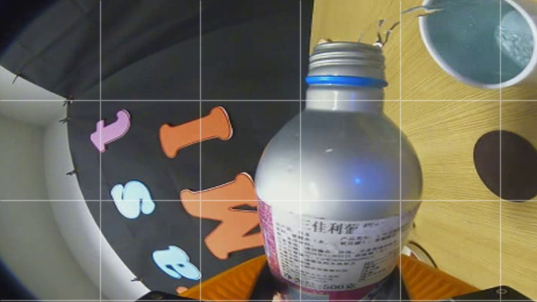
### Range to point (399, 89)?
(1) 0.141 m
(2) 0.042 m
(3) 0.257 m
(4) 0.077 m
(3) 0.257 m

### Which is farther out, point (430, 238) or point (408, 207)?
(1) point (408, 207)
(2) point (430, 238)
(2) point (430, 238)

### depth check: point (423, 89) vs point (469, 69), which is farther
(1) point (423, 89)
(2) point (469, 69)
(1) point (423, 89)

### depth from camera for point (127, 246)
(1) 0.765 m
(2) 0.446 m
(1) 0.765 m

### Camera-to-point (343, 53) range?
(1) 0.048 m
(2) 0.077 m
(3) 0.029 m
(2) 0.077 m

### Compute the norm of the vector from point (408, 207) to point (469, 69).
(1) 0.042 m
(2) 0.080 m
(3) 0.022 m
(2) 0.080 m

